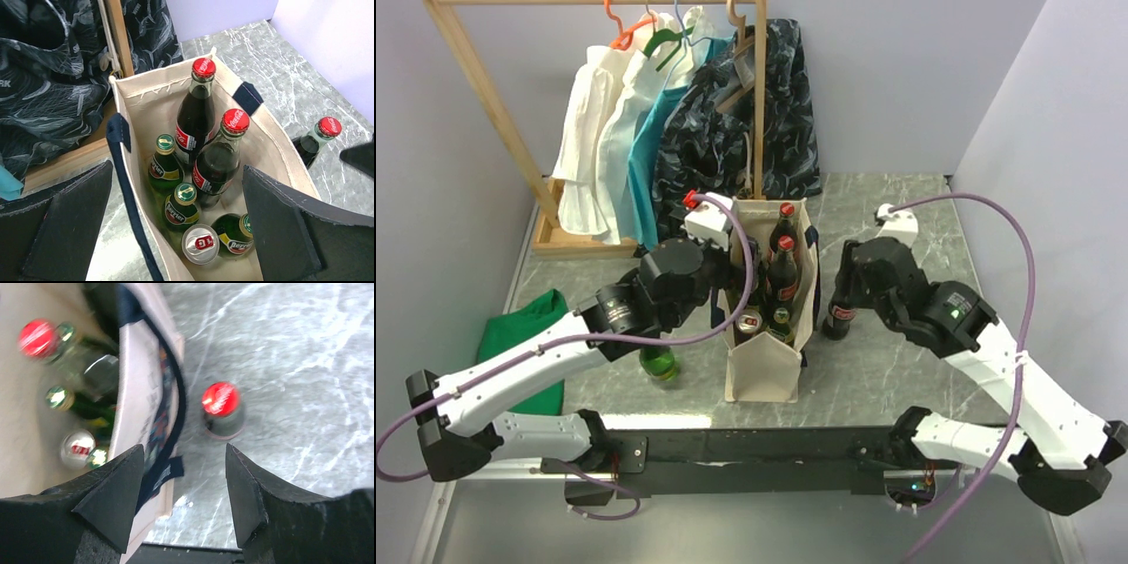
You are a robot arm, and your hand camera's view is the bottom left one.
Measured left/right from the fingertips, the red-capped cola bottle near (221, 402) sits 0.03 metres right.
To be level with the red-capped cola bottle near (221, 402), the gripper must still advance 0.04 metres.
